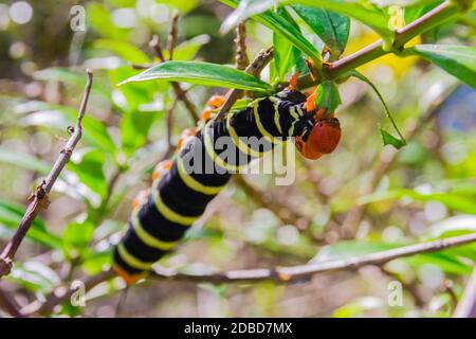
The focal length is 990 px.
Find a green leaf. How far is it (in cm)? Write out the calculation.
Location: (202, 75)
Opposite edges: (122, 82), (272, 87)
Apparent size = √((272 - 122)² + (87 - 82)²) = 150 px
Real size ≈ 6.2 cm
Distance = focal length × real size / apparent size = 990 × 6.2 / 150 = 40.9 cm
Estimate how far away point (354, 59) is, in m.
0.41
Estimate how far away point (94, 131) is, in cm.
59.3
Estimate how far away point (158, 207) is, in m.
0.54
